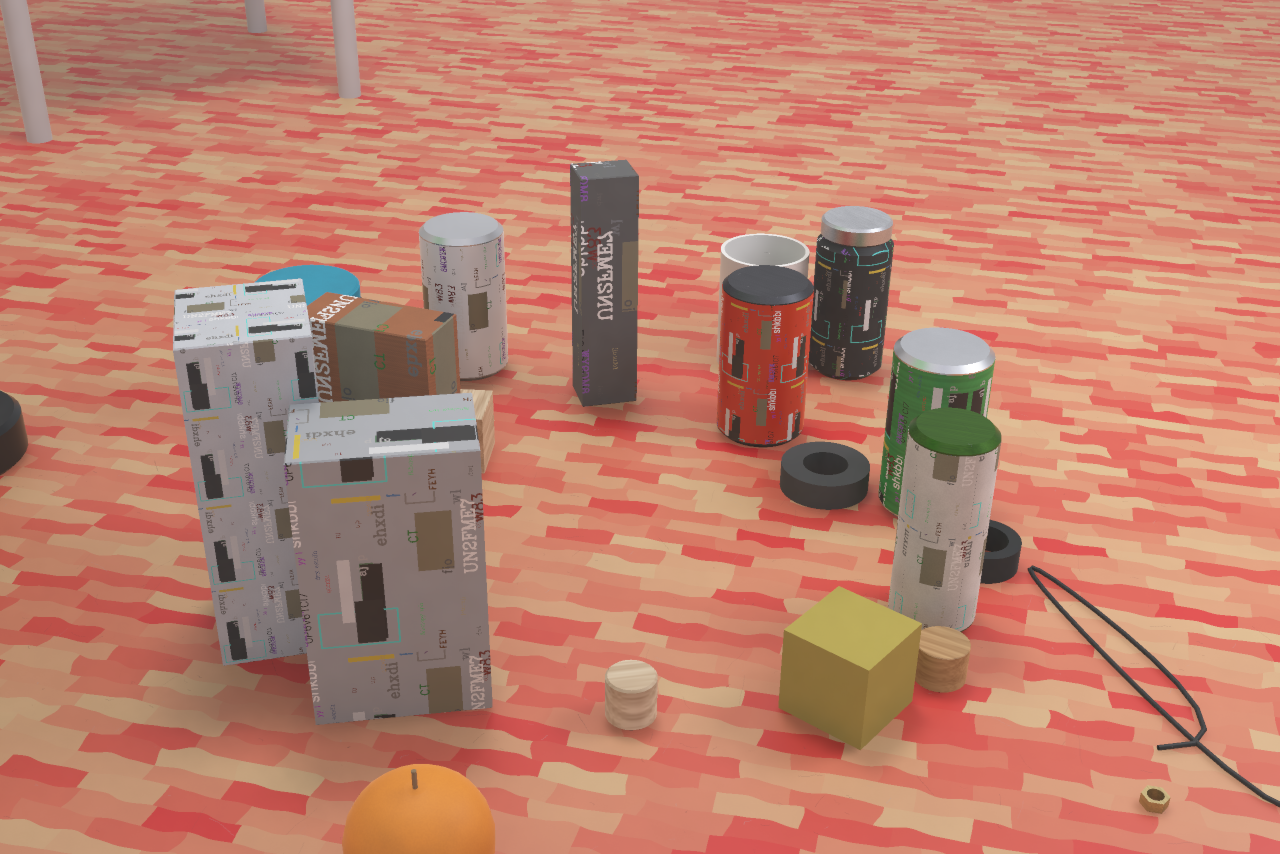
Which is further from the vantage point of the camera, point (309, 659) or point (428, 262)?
point (428, 262)

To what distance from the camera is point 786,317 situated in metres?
1.034

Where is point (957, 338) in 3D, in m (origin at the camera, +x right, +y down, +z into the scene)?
(0.211, -0.059, 0.972)

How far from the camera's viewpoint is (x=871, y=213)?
3.777 ft

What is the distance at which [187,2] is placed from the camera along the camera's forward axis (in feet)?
7.576

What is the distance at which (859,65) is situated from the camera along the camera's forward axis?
2.026 meters

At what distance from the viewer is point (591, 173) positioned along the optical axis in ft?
3.481

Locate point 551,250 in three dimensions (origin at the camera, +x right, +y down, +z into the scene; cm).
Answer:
(-8.6, -17.2, 142.1)

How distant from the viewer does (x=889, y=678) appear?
2.612ft

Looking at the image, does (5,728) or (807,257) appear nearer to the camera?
(5,728)

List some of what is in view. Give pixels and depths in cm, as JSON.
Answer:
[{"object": "can", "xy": [764, 355], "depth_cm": 104.6}, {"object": "box", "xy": [242, 452], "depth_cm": 79.2}]

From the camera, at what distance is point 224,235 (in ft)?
4.744

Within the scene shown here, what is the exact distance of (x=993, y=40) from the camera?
7.073 ft

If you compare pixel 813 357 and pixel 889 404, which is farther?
pixel 813 357

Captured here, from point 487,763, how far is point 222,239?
2.679ft

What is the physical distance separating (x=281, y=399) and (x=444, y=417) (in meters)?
0.090

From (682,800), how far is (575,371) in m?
0.463

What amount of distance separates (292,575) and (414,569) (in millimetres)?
104
